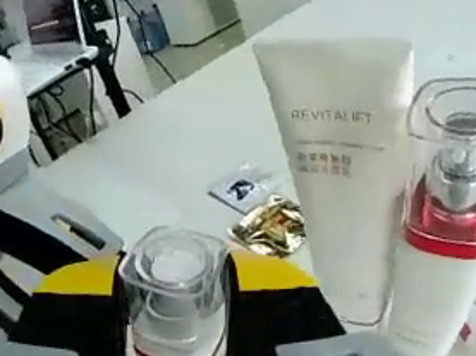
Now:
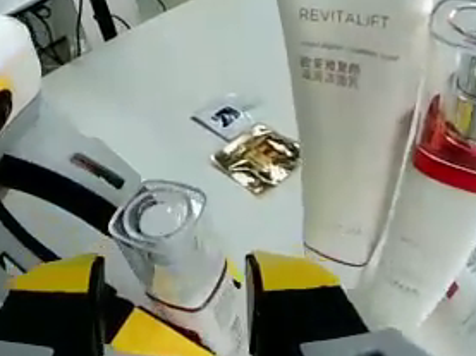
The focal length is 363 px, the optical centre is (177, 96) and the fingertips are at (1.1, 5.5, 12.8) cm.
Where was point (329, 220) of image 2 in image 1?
[338, 287]
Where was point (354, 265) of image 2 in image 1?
[366, 325]
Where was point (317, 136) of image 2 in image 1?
[319, 219]
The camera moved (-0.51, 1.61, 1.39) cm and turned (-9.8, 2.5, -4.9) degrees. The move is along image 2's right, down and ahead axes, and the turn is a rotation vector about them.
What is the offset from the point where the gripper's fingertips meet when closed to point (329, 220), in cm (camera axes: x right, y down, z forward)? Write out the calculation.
Match in image 1: (338, 287)
Lens distortion: too large to triangulate
Depth ≈ 14.9 cm
Right of the camera ≈ 6.9 cm
Down from the camera ≈ 5.7 cm
From the fingertips = (right, down, depth) - fingertips = (6.9, 5.7, 14.9) - (1.1, 5.5, 12.8) = (5.8, 0.2, 2.1) cm
Would the fingertips close on that exact spot? no
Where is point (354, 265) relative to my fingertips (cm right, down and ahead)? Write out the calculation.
Match in image 1: (366, 325)
Lens distortion: too large to triangulate
Depth ≈ 15.5 cm
Right of the camera ≈ 9.0 cm
Down from the camera ≈ 8.7 cm
From the fingertips = (right, down, depth) - fingertips = (9.0, 8.7, 15.5) - (1.1, 5.5, 12.8) = (7.9, 3.2, 2.7) cm
Would the fingertips close on that exact spot? no
